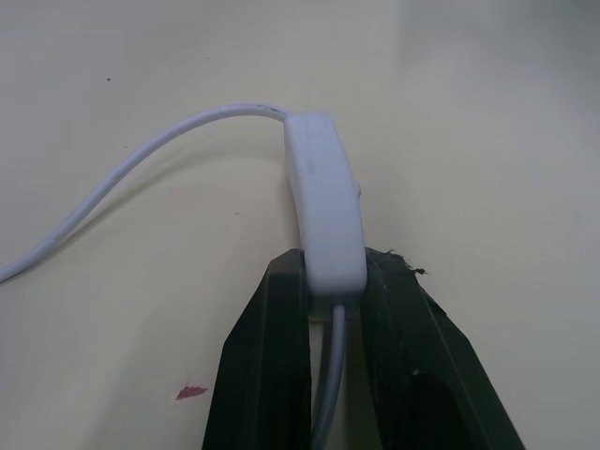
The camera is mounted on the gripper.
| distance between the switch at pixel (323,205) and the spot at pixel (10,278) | 0.110 meters |
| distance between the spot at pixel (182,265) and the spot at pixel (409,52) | 0.158 meters |
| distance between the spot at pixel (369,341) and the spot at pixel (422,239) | 0.049 meters |
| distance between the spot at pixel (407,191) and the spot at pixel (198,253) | 0.075 meters |
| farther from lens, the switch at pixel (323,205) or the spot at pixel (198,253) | the spot at pixel (198,253) |
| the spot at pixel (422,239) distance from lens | 0.117 meters |
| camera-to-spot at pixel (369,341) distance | 0.080 meters |
